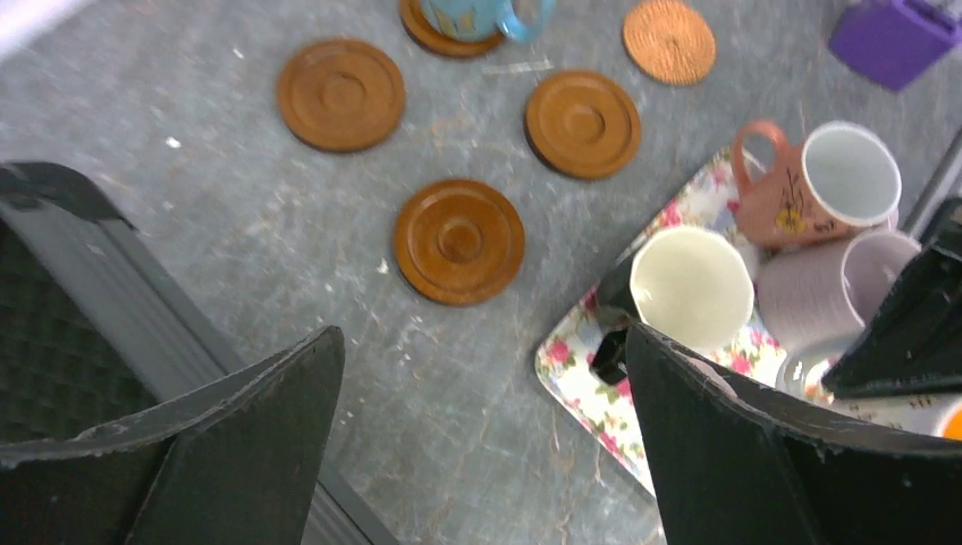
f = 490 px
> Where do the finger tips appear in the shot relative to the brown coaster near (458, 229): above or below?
below
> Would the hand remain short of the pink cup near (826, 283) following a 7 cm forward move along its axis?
yes
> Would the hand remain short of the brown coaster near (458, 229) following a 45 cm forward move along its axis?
no
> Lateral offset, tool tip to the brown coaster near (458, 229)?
left: 22 mm
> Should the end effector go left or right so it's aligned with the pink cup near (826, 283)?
right
